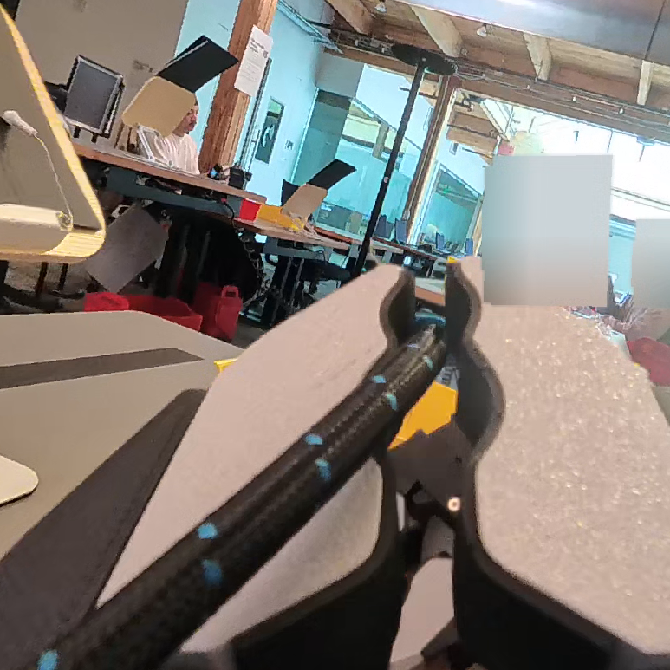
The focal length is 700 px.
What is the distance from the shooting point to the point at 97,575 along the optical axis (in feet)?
0.243

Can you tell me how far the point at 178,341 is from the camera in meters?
0.981

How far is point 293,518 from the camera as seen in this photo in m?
0.074

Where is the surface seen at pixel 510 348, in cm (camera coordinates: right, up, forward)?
(2.6, -0.2, 9.9)

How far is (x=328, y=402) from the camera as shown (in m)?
0.093

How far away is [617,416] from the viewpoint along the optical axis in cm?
8.5

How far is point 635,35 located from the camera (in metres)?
4.091

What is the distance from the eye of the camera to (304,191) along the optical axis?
161.61 inches

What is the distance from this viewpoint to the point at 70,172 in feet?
1.766

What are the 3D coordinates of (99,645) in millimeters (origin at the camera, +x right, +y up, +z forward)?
(-19, -26, 63)

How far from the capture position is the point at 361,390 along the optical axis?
3.59 inches
